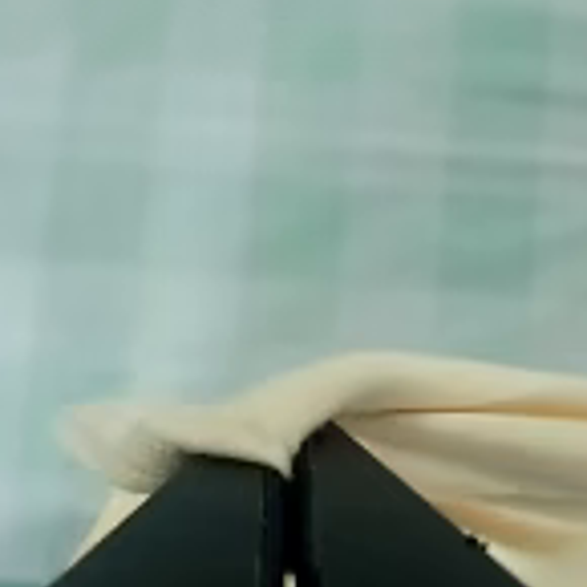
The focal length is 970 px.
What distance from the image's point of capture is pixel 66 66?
38.9cm

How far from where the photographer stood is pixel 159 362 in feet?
1.241

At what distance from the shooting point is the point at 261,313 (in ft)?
1.257

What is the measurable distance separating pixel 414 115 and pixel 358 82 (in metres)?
0.026

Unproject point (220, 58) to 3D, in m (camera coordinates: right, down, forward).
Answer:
(-0.030, -0.095, 0.394)

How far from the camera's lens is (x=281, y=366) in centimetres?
38.1

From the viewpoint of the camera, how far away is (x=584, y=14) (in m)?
0.398

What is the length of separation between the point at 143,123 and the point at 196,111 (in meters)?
0.021

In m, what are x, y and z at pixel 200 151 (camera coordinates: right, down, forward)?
(-0.037, -0.056, 0.387)

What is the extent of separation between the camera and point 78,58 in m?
0.390

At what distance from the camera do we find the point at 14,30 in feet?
1.282

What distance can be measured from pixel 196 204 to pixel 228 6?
0.269 feet

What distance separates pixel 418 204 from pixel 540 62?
0.077m

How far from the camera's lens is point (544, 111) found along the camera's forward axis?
1.293 ft

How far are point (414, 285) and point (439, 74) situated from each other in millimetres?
86

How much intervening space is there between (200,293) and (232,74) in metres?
0.090

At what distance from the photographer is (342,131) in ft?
1.287

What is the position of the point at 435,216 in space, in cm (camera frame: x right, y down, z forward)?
(5.7, -3.1, 38.9)
